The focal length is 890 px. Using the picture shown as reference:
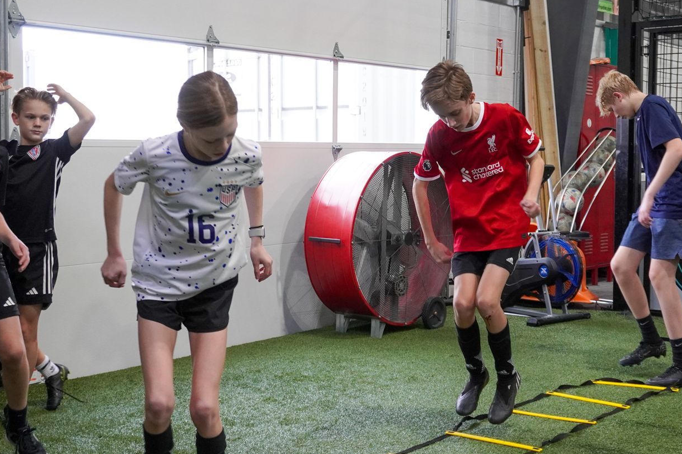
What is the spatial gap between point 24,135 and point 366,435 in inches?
84.3

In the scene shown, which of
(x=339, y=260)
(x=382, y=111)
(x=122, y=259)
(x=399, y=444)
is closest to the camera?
(x=122, y=259)

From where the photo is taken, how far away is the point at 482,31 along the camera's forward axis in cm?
798

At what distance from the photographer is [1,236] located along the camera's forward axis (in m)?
3.58

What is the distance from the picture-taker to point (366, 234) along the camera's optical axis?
592cm

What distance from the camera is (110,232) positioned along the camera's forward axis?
8.80 ft

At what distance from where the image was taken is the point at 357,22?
6.72 m

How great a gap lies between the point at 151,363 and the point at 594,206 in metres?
6.78

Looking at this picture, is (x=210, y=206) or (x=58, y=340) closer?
(x=210, y=206)

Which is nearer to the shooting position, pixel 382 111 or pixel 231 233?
pixel 231 233

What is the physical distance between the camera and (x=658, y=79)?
724cm

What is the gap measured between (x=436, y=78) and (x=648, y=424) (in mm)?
1828

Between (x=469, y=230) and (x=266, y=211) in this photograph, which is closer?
(x=469, y=230)

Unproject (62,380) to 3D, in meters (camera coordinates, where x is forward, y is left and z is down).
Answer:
(4.66, 1.45, 0.80)

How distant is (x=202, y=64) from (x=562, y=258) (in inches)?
121

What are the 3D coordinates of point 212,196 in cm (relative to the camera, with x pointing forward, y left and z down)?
(264, 38, -9)

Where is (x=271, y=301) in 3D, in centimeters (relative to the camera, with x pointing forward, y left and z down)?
(617, 48, 52)

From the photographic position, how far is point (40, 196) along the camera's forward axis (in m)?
4.29

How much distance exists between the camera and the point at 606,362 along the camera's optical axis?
17.3 ft

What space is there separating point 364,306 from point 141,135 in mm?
1830

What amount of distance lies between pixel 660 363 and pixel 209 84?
3.80 m

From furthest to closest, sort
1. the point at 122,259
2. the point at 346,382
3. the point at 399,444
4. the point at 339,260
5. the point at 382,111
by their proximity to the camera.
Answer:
1. the point at 382,111
2. the point at 339,260
3. the point at 346,382
4. the point at 399,444
5. the point at 122,259

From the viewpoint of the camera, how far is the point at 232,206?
8.93ft
